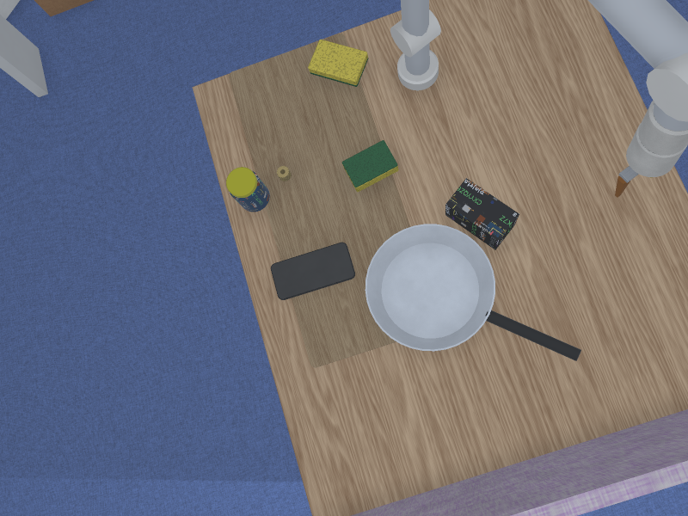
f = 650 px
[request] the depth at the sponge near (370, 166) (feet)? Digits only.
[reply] 4.2
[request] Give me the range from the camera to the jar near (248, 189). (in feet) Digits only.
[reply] 4.1
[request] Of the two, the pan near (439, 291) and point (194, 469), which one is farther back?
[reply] point (194, 469)
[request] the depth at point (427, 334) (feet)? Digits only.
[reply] 4.0
